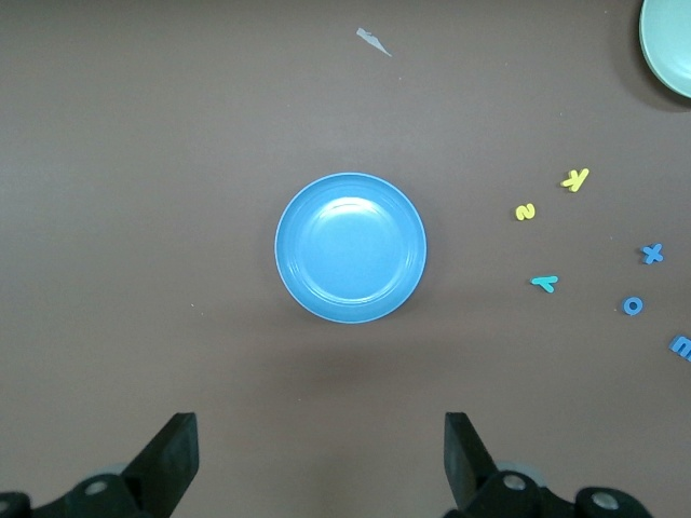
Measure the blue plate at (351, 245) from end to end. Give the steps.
Real size: about 19.6 cm
Edges: (275, 248), (425, 248)
Size in pixels = 425 - 275 = 150 px
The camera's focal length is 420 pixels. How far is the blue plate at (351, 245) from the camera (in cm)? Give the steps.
Depth = focal length * real size / size in pixels = 420 * 19.6 / 150 = 54.9 cm
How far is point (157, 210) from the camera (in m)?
0.569
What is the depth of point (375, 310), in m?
0.560
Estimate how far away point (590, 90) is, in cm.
53.7
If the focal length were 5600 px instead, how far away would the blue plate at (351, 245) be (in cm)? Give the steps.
Depth = focal length * real size / size in pixels = 5600 * 19.6 / 150 = 731.7 cm
